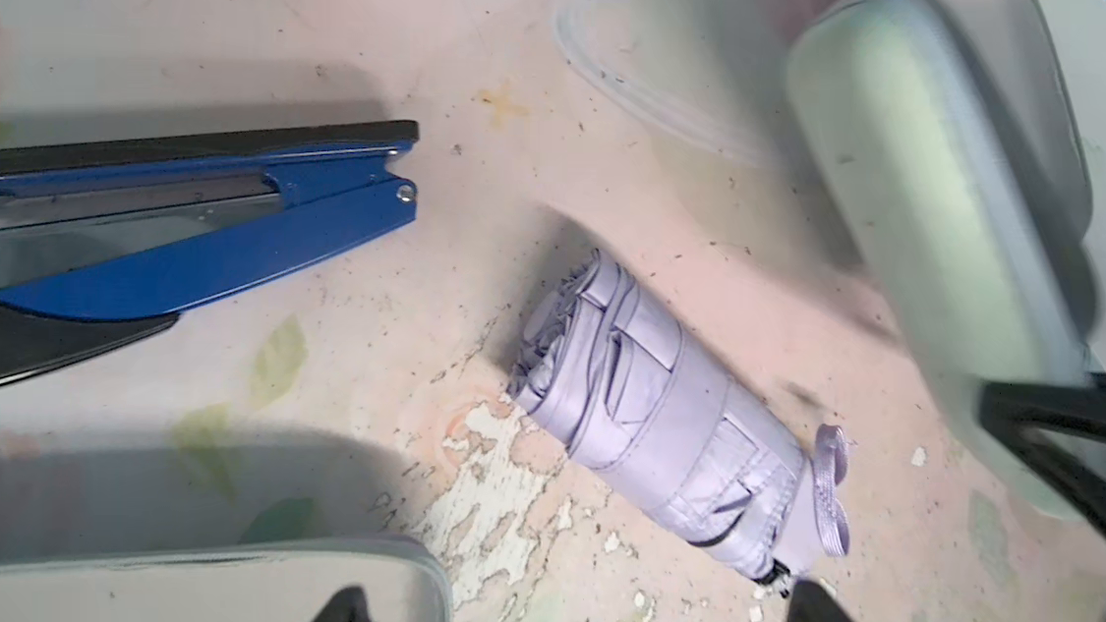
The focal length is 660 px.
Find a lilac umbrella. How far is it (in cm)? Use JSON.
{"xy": [676, 432], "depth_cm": 25.2}
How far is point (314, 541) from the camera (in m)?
0.228
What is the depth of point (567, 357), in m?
0.241
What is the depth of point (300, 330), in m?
0.242
